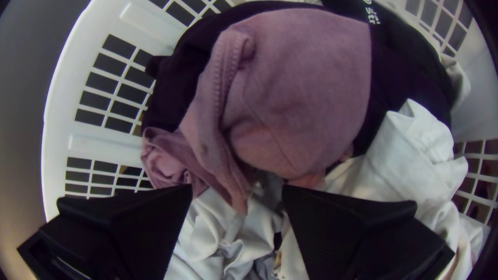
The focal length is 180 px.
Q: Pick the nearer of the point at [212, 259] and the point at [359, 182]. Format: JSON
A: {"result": "point at [359, 182]"}
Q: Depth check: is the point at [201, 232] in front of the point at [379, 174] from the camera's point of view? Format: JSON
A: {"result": false}
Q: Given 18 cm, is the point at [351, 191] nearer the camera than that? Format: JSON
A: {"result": true}
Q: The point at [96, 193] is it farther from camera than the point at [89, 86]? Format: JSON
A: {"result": true}
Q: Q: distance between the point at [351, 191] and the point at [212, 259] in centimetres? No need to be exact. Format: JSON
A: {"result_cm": 14}
